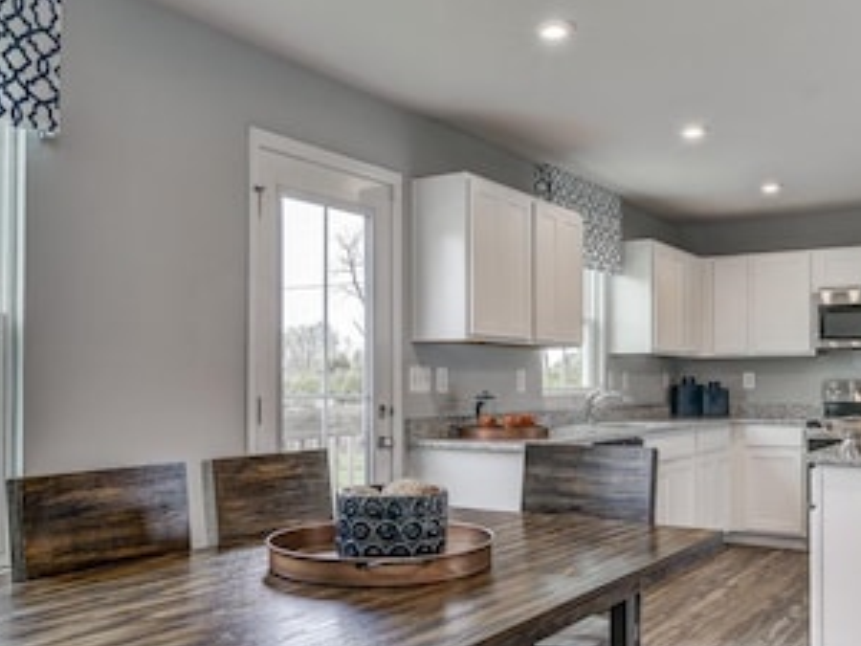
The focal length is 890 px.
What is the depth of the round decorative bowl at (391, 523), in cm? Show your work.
Edges: (334, 523), (448, 521)
Real size ≈ 22.5 cm
Apparent size = √((448 - 334)² + (523 - 521)²) = 114 px
Distance from the camera = focal length × real size / apparent size = 890 × 22.5 / 114 = 175.7 cm
